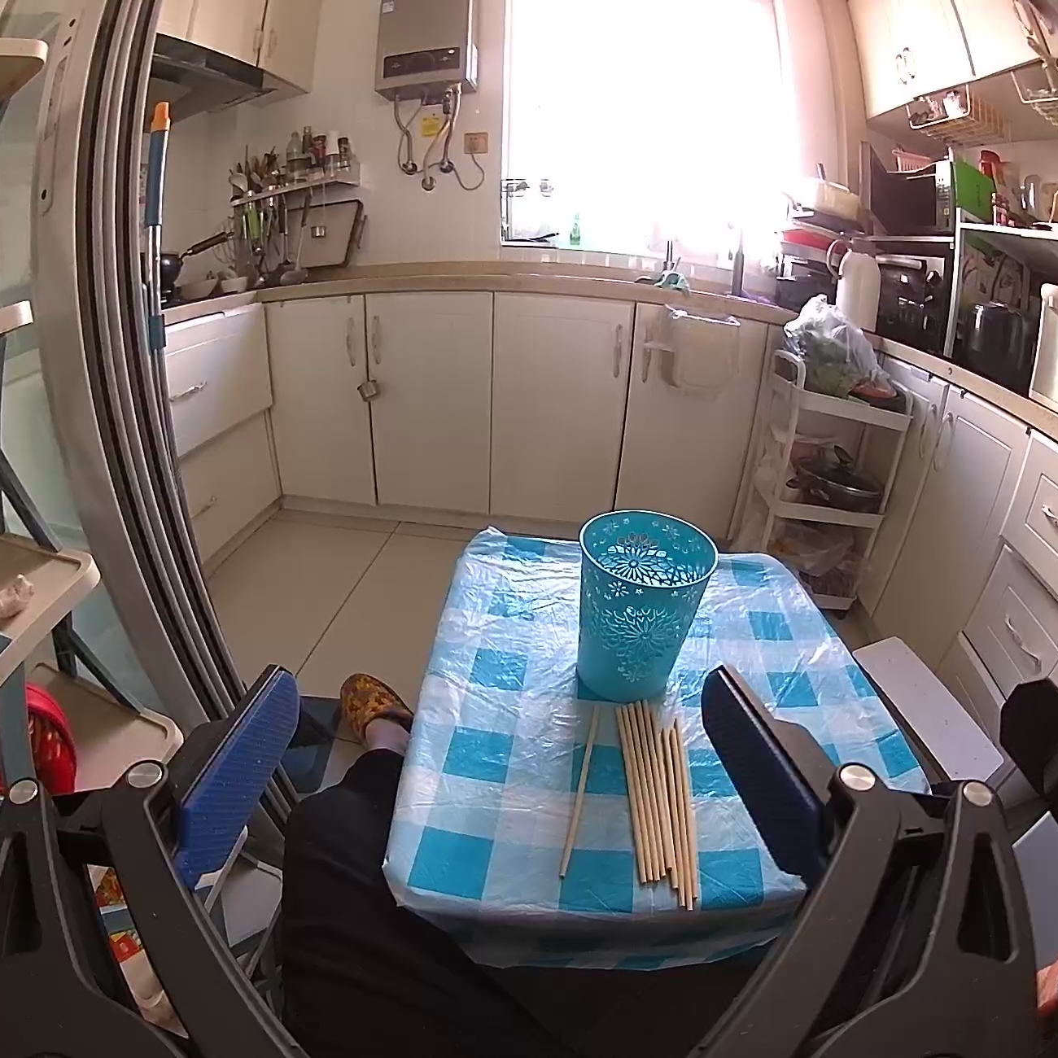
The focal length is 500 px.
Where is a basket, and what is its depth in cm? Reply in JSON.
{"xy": [647, 567], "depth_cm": 51.0}
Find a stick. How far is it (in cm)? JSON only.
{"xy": [629, 766], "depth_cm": 39.8}
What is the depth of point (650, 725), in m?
0.442
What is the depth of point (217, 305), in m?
1.102
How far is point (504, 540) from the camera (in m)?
0.720
